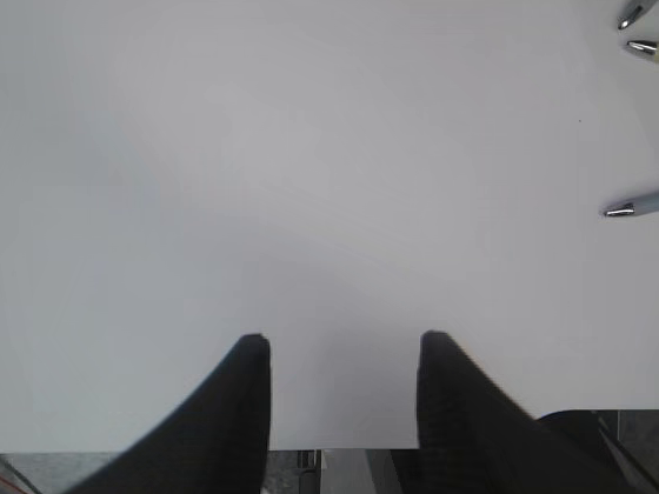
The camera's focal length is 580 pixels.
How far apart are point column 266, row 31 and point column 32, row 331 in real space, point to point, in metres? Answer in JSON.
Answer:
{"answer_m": 0.228}
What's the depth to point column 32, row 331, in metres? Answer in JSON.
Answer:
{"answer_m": 0.353}
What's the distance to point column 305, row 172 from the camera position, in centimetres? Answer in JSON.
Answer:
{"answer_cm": 35.2}
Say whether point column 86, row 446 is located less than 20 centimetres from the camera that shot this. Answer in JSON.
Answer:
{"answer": false}
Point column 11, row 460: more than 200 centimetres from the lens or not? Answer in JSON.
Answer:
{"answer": false}
